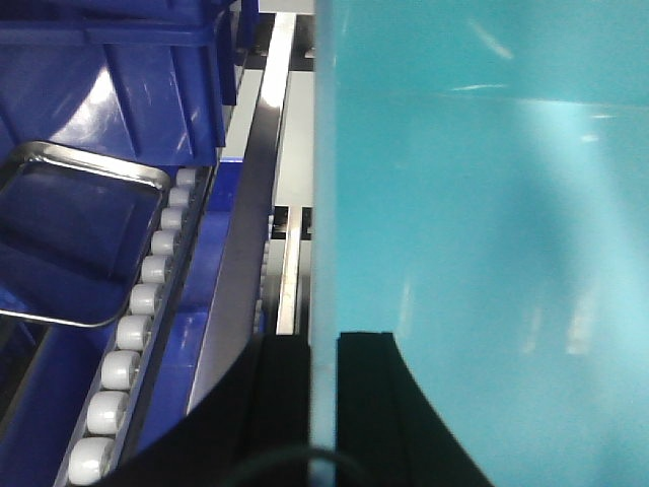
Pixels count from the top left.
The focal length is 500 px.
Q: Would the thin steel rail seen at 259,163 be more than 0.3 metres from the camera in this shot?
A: Yes.
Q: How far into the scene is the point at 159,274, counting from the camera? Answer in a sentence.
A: The scene depth at the point at 159,274 is 0.48 metres.
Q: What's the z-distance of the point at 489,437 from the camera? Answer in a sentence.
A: The scene depth at the point at 489,437 is 0.19 metres.
